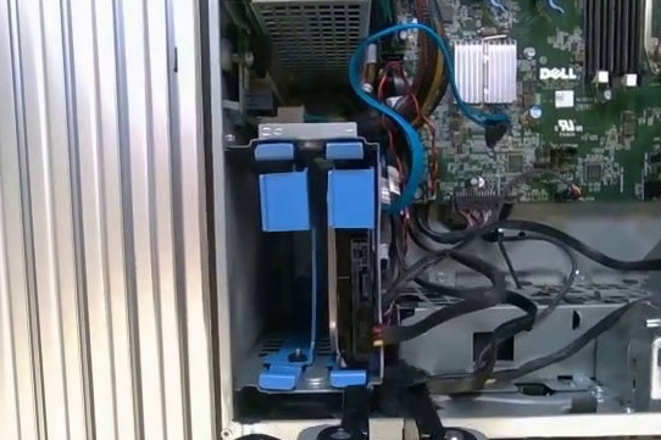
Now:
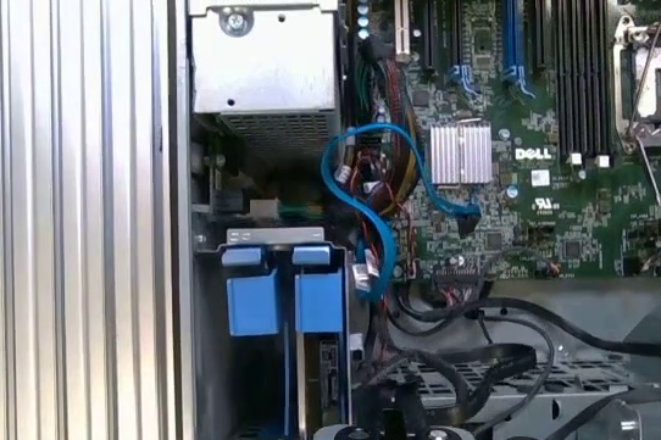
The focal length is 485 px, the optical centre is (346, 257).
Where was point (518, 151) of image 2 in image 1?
[543, 71]
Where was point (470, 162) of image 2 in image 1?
[493, 81]
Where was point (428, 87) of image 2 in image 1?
[452, 2]
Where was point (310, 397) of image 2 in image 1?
[341, 295]
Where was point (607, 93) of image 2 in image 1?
[638, 9]
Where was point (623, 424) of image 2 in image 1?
[648, 322]
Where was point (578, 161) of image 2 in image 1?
[605, 79]
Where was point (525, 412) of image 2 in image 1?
[545, 322]
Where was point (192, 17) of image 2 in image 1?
out of view
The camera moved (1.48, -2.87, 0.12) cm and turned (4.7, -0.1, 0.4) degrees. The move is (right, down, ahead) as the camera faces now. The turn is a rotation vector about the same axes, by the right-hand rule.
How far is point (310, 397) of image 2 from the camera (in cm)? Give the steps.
Match in image 1: (341, 295)
Lens distortion: small
With the camera's turn undone = (341, 295) rotated by (-4.7, 0.1, -0.4) degrees = (342, 335)
Parallax in y = 335 - 397 = -62 px
Pixels from centre = 335 - 257 = 78 px
Depth = (focal length * move down - pixels from centre * move ahead) / parallax = (485 * (-2.87) - 78 * 0.12) / (-62) = (-1391.95 - 9.36) / (-62) = -1401.31 / (-62) = 22.6 cm
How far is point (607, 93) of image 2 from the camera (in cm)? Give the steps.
Match in image 1: (638, 9)
Lens distortion: small
With the camera's turn undone = (638, 9) rotated by (-4.7, 0.1, -0.4) degrees = (627, 55)
Parallax in y = 55 - 93 = -38 px
Pixels from centre = 55 - 257 = -202 px
Depth = (focal length * move down - pixels from centre * move ahead) / parallax = (485 * (-2.87) - (-202) * 0.12) / (-38) = (-1391.95 - (-24.24)) / (-38) = -1367.71 / (-38) = 36.0 cm
